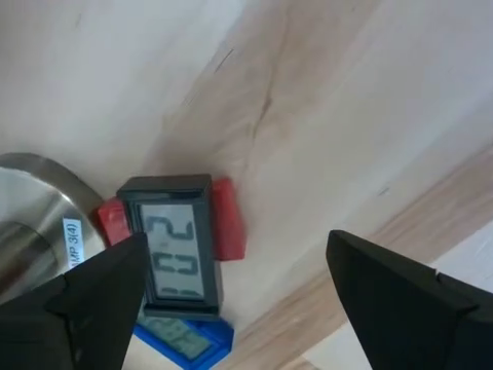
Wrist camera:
### What about the metal stand seen at (3, 210), within 61 millimetres of the jaw tips? Answer yes or no.
No.

